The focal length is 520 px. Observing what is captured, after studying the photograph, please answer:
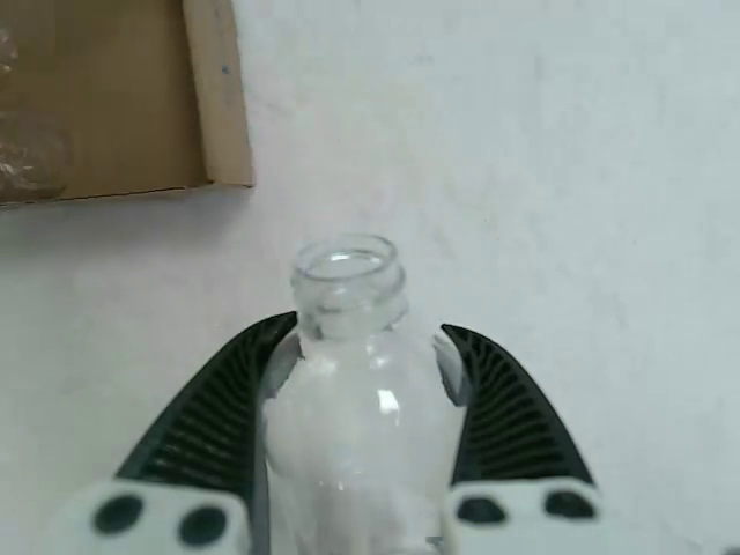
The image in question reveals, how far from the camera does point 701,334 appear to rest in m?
0.26

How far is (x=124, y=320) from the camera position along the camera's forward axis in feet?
0.88

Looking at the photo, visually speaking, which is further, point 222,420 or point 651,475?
point 651,475

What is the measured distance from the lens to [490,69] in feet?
0.79

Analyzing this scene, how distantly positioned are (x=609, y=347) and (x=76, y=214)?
273mm

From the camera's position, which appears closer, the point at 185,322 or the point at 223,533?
the point at 223,533

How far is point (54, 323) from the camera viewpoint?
270mm

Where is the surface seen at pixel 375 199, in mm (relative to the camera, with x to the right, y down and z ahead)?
(-2, -38, 255)

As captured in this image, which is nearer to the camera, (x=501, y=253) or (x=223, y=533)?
(x=223, y=533)

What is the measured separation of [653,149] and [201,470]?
0.24 m

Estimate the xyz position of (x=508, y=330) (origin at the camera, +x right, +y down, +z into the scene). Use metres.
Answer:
(0.064, 0.026, 0.259)

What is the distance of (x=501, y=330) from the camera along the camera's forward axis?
0.26 metres

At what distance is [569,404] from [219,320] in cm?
18.2

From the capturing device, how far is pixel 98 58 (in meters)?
0.25

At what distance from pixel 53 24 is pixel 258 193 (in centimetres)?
12.3

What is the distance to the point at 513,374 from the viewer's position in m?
0.11

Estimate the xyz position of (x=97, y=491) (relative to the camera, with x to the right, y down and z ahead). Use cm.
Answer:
(-4.1, 3.2, 7.7)

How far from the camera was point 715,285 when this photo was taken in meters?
0.25

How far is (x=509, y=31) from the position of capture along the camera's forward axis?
0.784 ft

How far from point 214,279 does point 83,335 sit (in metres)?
0.07

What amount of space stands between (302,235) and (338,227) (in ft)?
0.06
